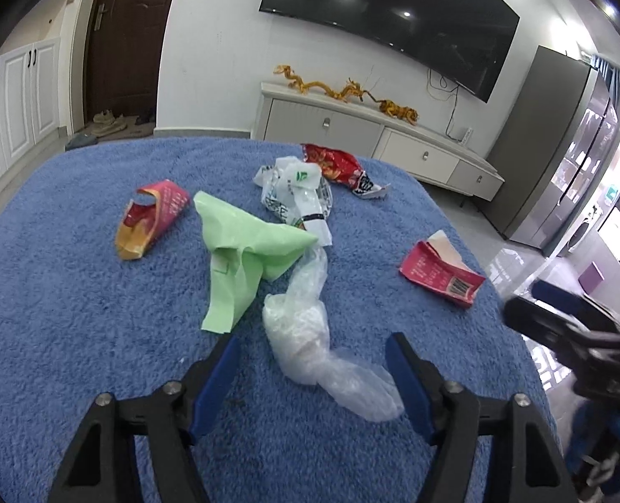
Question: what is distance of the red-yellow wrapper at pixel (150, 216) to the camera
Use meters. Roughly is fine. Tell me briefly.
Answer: The depth of the red-yellow wrapper at pixel (150, 216) is 0.16 m.

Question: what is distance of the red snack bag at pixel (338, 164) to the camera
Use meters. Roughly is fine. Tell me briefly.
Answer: The depth of the red snack bag at pixel (338, 164) is 0.26 m.

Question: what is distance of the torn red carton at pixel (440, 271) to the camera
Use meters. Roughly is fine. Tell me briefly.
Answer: The depth of the torn red carton at pixel (440, 271) is 0.19 m.

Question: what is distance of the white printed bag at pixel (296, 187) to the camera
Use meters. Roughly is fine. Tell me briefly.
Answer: The depth of the white printed bag at pixel (296, 187) is 0.20 m.

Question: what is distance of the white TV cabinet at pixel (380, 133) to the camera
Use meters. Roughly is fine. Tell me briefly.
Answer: The depth of the white TV cabinet at pixel (380, 133) is 1.21 m.

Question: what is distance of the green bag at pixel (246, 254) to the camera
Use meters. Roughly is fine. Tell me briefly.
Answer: The depth of the green bag at pixel (246, 254) is 0.14 m.

